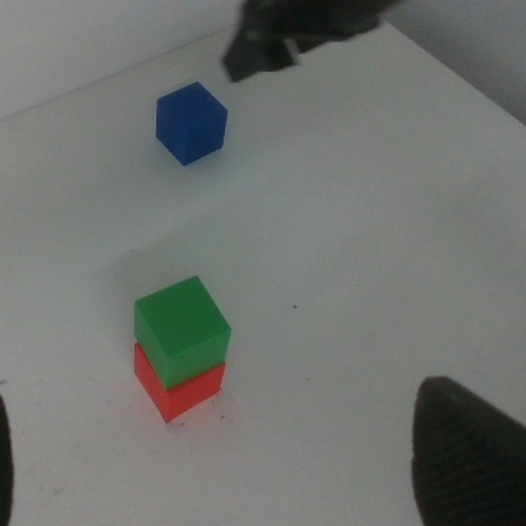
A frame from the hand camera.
| fingers to the red cube located at [184, 396] forward along the tool axis | 12.5 inches |
| the green cube located at [183, 325] horizontal offset from tool tip | 0.3 inches left |
| the red cube located at [184, 396] left/right from fingers | 0.3 inches left |
